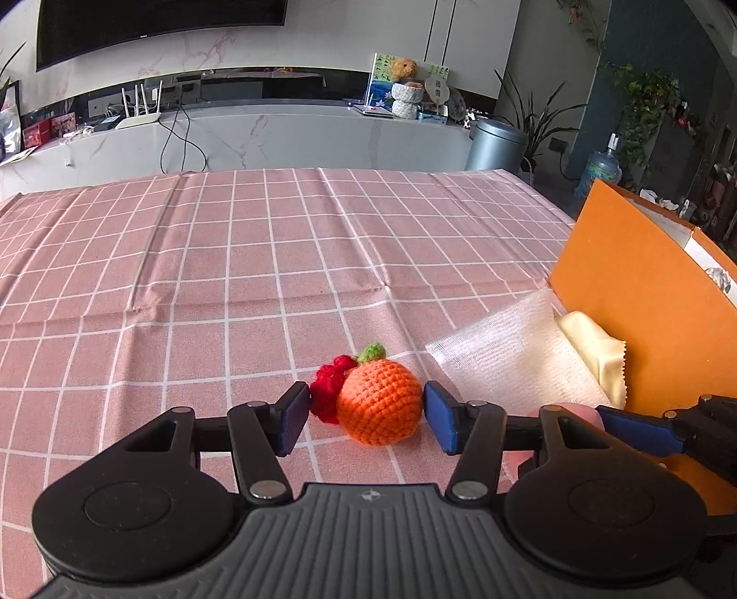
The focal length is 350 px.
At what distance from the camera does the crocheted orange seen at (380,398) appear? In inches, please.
about 5.6 inches
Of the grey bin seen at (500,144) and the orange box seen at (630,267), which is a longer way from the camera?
the grey bin
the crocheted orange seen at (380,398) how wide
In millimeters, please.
about 37 millimeters
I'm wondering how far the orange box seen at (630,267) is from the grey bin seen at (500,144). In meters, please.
about 1.343 meters
